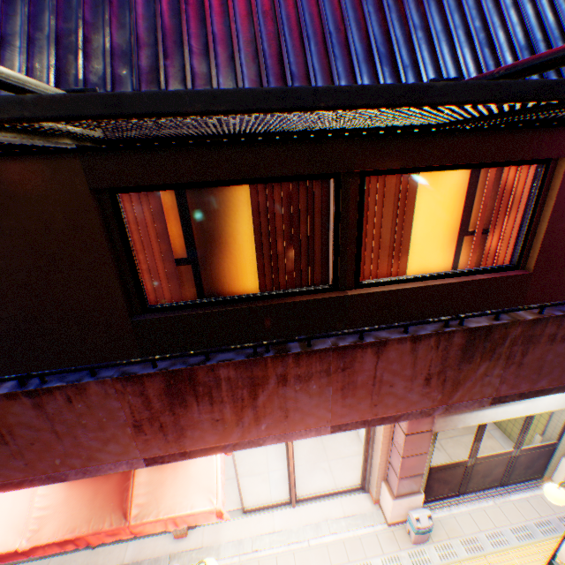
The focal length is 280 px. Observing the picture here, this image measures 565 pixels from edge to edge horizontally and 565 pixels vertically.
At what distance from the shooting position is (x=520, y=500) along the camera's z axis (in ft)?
20.1

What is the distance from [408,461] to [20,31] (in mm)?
7151

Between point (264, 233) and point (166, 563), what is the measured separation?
663 cm

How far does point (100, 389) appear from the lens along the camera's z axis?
2498 mm

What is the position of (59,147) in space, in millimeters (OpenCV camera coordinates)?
(-1410, -852, 1787)

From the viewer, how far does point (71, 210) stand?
310 cm

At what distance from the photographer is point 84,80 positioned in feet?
5.92

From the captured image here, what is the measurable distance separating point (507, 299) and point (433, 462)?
4844mm

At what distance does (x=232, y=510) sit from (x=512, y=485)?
6324 mm

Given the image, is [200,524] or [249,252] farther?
[200,524]

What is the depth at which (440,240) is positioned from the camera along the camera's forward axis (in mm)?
4660

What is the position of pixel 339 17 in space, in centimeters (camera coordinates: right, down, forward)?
(43, -199, 212)

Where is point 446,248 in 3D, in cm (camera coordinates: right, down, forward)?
(274, -57, 473)

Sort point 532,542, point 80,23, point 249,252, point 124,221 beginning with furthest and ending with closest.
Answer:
point 532,542
point 249,252
point 124,221
point 80,23

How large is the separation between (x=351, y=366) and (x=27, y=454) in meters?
3.19

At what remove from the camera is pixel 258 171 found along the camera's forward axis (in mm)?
3234

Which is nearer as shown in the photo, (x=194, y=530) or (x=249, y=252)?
(x=249, y=252)

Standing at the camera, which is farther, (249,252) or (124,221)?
(249,252)

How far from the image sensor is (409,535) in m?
5.69

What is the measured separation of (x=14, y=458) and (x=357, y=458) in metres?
6.94

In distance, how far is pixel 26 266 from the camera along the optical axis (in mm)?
3256

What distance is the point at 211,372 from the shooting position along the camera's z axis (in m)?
2.60

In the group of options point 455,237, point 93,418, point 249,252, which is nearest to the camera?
point 93,418
